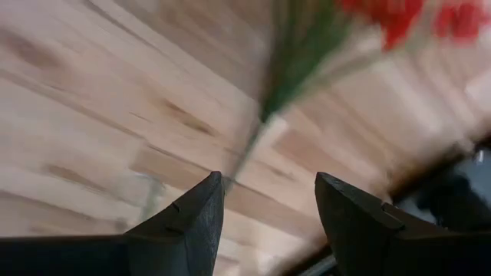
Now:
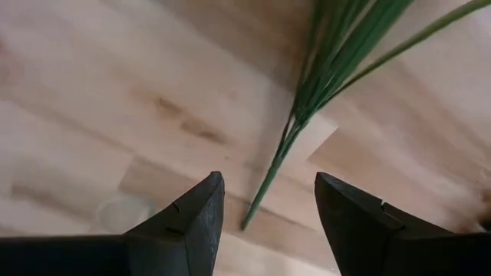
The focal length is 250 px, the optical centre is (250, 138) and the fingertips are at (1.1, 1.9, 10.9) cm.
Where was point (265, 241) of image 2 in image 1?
[238, 209]
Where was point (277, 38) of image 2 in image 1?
[246, 65]
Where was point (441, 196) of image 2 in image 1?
[364, 177]
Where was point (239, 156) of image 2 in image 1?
[222, 143]
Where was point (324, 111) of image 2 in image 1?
[281, 115]
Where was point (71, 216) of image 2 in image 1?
[93, 189]
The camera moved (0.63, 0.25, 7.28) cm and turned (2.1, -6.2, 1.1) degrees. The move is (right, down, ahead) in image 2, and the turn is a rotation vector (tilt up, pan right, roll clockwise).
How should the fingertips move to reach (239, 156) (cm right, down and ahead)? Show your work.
Match in image 1: (222, 143)
Lens distortion: small
Corrected for the turn = (222, 143) rotated by (-2.1, 6.2, -1.1) degrees = (249, 152)
Parallax in x = 249 − 239 = 10 px
Pixels from centre = 249 − 250 = -1 px
Depth = (focal length × move right − pixels from centre × move ahead) ÷ parallax = (250 × 0.63 − (-1) × 7.28) ÷ 10 = (157.5 − (-7.28)) ÷ 10 = 164.78 ÷ 10 = 16.5 cm
Right of the camera = (x − centre x) × depth ÷ focal length = (239 − 250) × 16.5 ÷ 250 = -0.7 cm
Down from the camera = (y − centre y) × depth ÷ focal length = (156 − 138) × 16.5 ÷ 250 = 1.2 cm
Offset = (right, down, depth) − fingertips = (-0.7, 1.2, 16.5) − (1.1, 1.9, 10.9) = (-1.8, -0.7, 5.6) cm
Would closing now pinch that exact spot? no
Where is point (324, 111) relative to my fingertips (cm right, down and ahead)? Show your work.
Match in image 1: (281, 115)
Lens distortion: small
Corrected for the turn = (281, 115) rotated by (-2.1, 6.2, -1.1) degrees = (308, 123)
Parallax in x = 308 − 324 = -16 px
Pixels from centre = 308 − 250 = 58 px
Depth = (focal length × move right − pixels from centre × move ahead) ÷ parallax = (250 × 0.63 − 58 × 7.28) ÷ (-16) = (157.5 − 422.24) ÷ (-16) = -264.74 ÷ (-16) = 16.5 cm
Right of the camera = (x − centre x) × depth ÷ focal length = (324 − 250) × 16.5 ÷ 250 = 4.9 cm
Down from the camera = (y − centre y) × depth ÷ focal length = (111 − 138) × 16.5 ÷ 250 = -1.8 cm
Offset = (right, down, depth) − fingertips = (4.9, -1.8, 16.5) − (1.1, 1.9, 10.9) = (3.8, -3.7, 5.6) cm
Would closing now pinch that exact spot? no
